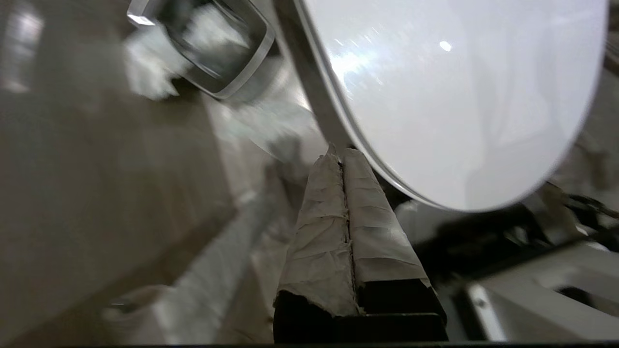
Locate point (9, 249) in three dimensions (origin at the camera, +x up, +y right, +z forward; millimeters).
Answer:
(-66, -273, 281)

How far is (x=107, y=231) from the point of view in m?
0.410

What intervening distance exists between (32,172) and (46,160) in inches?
1.00

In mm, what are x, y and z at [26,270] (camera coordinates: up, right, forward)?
(-88, -268, 291)

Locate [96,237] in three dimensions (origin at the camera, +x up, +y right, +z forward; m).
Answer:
(-0.076, -0.270, 0.391)

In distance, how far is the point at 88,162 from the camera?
0.411 m

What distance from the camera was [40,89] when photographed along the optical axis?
0.362 meters

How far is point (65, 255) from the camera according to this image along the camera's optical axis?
1.106ft

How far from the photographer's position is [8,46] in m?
0.336

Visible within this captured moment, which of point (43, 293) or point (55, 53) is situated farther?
point (55, 53)

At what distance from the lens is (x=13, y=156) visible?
0.306m

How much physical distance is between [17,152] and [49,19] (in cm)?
22.0

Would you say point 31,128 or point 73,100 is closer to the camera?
point 31,128

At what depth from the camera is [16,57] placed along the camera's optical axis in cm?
34.0

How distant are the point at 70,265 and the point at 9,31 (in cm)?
26.8

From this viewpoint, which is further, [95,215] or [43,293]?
[95,215]

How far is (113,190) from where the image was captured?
17.24 inches

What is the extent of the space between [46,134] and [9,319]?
19.8 centimetres

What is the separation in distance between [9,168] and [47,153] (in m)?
0.052

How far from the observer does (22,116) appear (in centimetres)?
32.8
